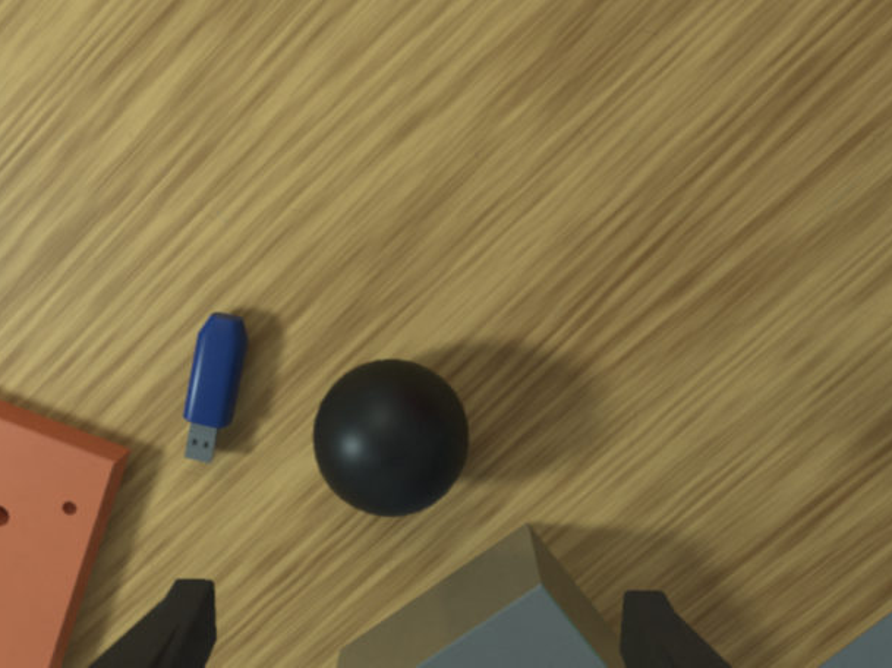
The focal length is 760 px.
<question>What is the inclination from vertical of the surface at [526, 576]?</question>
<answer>About 0 deg</answer>
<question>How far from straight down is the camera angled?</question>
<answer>About 12 deg</answer>
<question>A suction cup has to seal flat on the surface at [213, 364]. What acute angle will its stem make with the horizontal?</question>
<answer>About 90 deg</answer>
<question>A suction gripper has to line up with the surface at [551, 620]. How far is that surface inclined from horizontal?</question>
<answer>About 0 deg</answer>
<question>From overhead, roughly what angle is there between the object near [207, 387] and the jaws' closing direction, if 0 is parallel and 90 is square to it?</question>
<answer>About 78 deg</answer>
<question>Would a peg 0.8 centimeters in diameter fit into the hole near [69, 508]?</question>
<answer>No</answer>
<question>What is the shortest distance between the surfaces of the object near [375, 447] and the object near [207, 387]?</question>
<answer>About 2.8 centimeters</answer>
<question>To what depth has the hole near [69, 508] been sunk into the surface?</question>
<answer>About 0.3 centimeters</answer>
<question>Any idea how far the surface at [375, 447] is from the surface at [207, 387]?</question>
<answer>About 6.0 centimeters</answer>
